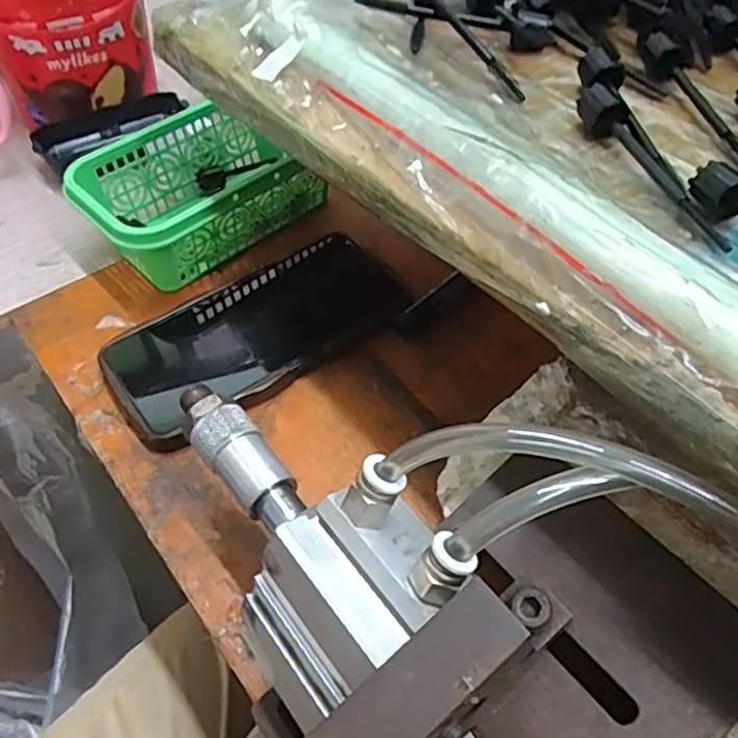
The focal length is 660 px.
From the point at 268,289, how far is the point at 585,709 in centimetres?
31.3

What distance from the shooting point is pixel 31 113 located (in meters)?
0.495

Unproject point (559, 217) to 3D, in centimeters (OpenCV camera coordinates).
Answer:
(5.8, -4.6, 20.2)

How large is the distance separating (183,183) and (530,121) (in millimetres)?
260

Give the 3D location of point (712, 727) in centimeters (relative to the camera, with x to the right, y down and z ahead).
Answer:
(10.6, 11.0, 20.6)

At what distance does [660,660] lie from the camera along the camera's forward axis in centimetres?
21.7

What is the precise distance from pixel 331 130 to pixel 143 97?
302 mm

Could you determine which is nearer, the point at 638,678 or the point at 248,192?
the point at 638,678

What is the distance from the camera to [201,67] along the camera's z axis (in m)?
0.314

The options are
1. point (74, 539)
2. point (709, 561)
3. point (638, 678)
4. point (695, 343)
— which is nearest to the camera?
point (695, 343)

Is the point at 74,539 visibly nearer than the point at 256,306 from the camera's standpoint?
No

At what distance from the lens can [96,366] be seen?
1.187ft

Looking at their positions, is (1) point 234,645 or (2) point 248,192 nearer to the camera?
(1) point 234,645

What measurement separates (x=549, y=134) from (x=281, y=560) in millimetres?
185

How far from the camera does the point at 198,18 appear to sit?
0.328m

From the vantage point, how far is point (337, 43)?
0.282 m

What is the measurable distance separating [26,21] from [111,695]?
0.434 metres

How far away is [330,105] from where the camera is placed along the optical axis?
270 mm

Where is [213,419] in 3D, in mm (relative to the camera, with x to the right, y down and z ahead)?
(-60, 19, 253)

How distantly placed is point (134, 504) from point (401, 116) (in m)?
0.212

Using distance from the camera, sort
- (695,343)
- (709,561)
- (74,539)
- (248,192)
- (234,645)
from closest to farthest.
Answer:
(695,343) < (709,561) < (234,645) < (248,192) < (74,539)

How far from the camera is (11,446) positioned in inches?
24.44

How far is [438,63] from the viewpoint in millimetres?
286
